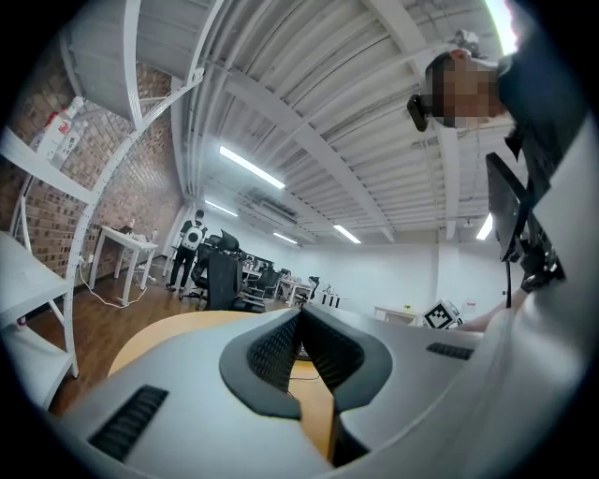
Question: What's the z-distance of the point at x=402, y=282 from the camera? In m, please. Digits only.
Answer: 3.22

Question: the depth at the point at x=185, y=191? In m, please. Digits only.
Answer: 3.65

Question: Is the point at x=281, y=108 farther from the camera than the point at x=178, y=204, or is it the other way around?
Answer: point at x=178, y=204

